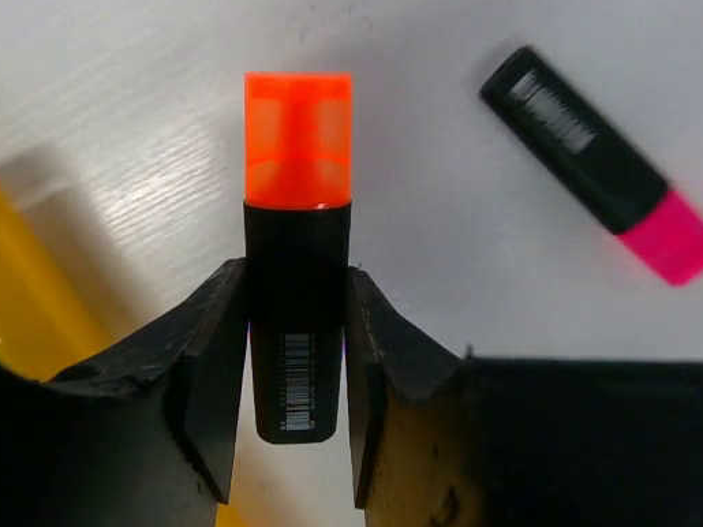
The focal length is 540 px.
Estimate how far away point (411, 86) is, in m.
0.193
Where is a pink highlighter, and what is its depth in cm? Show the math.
Position in the image: (643, 212)
Edge pixels: (575, 196), (627, 142)
Apparent size = √((627 - 575)² + (196 - 142)²) = 75 px
True size ≈ 2.5 cm
Depth = focal length · true size / apparent size = 540 · 2.5 / 75 = 18.0 cm
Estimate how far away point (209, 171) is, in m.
0.195
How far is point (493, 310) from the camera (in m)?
0.213
